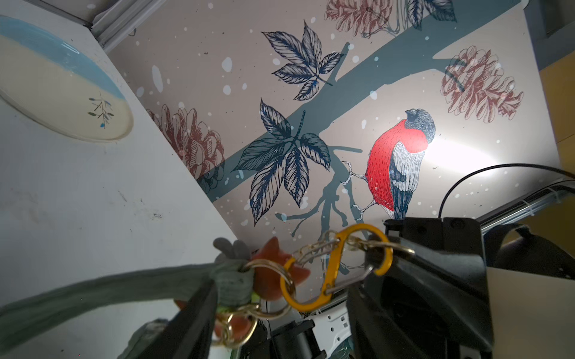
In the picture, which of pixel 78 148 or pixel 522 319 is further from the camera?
pixel 78 148

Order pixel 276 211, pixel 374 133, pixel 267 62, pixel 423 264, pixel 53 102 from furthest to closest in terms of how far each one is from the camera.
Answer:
1. pixel 276 211
2. pixel 374 133
3. pixel 267 62
4. pixel 53 102
5. pixel 423 264

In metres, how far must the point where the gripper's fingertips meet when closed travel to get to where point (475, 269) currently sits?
0.112

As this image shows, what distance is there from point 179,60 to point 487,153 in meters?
0.931

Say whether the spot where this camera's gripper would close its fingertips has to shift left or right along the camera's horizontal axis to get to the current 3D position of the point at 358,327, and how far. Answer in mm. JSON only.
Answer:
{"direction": "right", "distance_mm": 31}

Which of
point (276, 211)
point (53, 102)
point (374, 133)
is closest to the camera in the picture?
point (53, 102)

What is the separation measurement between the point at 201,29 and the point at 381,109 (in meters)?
0.536

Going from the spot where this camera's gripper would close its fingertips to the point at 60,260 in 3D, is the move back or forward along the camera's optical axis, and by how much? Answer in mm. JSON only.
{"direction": "forward", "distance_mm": 143}

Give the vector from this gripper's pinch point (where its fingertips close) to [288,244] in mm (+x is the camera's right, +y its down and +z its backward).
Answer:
(17, 176, -614)

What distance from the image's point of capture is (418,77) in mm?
554

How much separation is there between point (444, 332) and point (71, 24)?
0.750 meters

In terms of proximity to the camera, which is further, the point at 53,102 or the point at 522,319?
the point at 53,102

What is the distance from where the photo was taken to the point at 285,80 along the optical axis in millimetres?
567

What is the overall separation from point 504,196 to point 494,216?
0.216ft

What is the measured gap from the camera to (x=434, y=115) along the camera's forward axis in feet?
1.898

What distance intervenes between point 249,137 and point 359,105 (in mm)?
332

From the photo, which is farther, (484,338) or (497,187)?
(497,187)

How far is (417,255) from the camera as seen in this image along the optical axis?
0.102 metres

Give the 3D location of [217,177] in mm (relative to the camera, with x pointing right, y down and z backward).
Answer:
(-213, 6, -651)

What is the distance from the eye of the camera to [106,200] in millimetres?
321

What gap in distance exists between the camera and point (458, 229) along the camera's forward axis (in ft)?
0.463

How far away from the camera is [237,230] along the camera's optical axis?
2.296 ft

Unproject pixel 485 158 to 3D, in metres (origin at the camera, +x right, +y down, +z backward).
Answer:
(0.607, -0.048, -0.606)

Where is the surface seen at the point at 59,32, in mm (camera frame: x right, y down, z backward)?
(-443, -265, -397)

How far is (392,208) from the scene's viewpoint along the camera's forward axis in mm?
660

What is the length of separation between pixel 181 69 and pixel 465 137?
2.754 feet

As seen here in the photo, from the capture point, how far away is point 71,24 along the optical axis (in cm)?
43.7
